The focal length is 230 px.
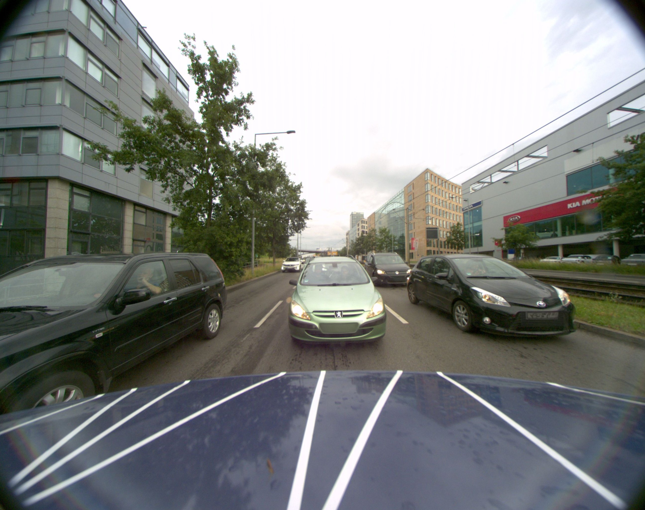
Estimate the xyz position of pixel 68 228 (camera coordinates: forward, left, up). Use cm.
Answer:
(1579, 1782, 200)

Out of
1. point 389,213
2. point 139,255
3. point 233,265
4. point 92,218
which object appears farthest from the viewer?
point 389,213

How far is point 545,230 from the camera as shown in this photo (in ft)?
153

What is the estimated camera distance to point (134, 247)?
21149mm

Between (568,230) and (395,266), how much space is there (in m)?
50.5

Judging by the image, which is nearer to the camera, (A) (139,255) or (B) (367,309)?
(B) (367,309)

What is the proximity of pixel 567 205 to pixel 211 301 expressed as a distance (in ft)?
151

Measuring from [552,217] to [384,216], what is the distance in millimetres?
25723

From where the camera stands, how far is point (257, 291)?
11124 millimetres

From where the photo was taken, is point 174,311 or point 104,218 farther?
point 104,218

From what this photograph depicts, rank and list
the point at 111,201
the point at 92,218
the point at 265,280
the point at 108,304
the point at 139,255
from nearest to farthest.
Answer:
the point at 108,304, the point at 265,280, the point at 92,218, the point at 111,201, the point at 139,255

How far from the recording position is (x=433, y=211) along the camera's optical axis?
7016cm

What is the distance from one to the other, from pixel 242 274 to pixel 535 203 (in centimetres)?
4617

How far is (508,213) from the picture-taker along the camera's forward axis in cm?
4177

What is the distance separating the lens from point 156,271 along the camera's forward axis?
3.27 m

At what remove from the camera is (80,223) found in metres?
16.7

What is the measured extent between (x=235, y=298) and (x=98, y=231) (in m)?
17.1

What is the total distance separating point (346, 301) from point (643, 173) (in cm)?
2585

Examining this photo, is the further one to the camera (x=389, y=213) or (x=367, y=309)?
(x=389, y=213)

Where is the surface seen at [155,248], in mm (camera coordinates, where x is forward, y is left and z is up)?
(23806, 17662, 905)

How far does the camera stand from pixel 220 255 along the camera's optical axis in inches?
478

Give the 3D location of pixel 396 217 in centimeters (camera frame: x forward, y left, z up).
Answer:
(2930, -940, 518)

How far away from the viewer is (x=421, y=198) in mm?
73359
